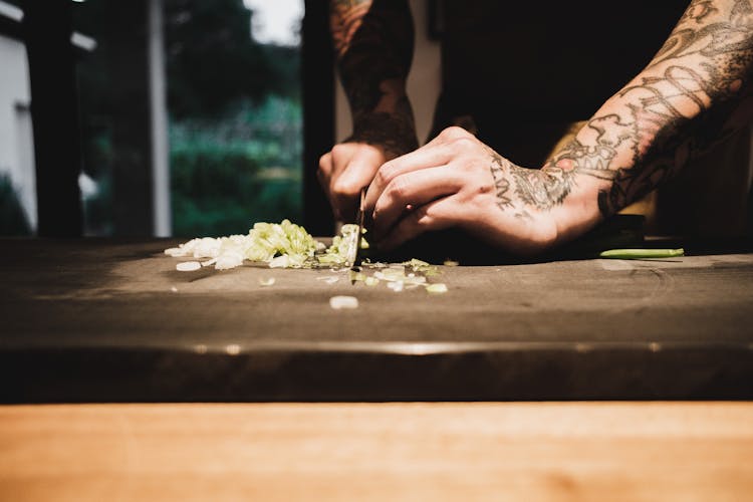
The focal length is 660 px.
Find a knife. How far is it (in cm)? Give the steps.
Position in the image: (358, 234)
Opposite edges: (352, 269), (364, 187)
Span in pixels = sqrt((364 - 352)^2 + (269 - 187)^2) = 83 px
Real span ≈ 7.0 cm
Depth = focal length * real span / span in pixels = 660 * 7.0 / 83 = 55.7 cm
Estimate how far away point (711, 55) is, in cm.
58.9
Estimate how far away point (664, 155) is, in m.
0.603
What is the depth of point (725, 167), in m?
0.826
